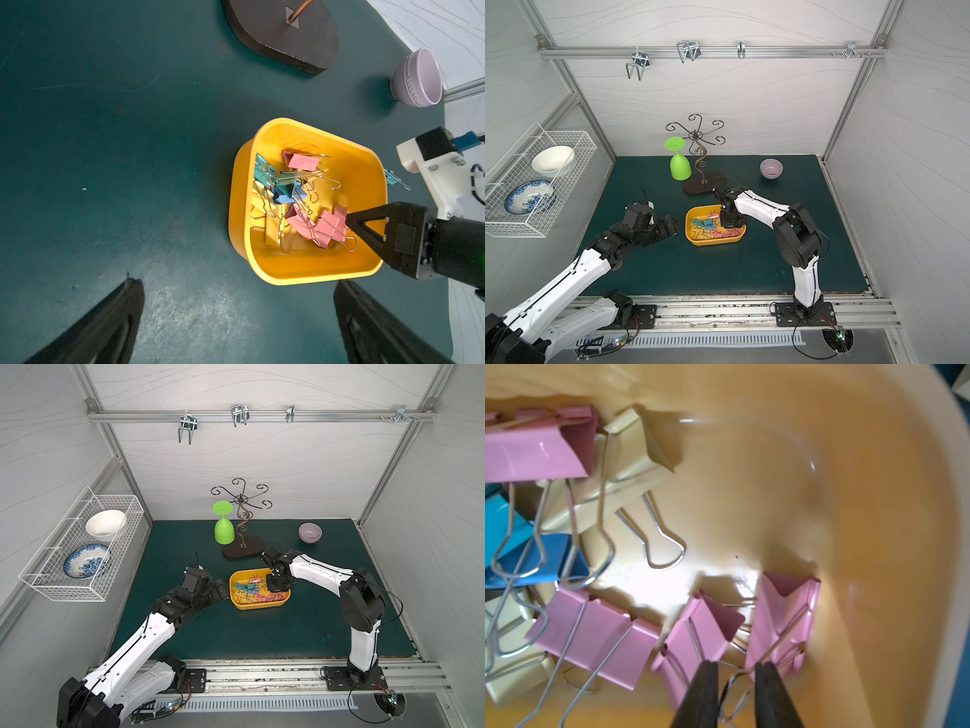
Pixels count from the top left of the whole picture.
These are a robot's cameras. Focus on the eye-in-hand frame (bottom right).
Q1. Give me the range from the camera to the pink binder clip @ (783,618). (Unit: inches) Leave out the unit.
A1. 4.8

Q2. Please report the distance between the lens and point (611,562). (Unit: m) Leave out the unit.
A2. 0.133

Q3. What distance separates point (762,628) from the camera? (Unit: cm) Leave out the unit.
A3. 12.8

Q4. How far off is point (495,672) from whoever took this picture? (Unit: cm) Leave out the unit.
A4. 14.1

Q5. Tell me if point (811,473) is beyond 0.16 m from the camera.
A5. nope

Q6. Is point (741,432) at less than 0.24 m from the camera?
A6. yep

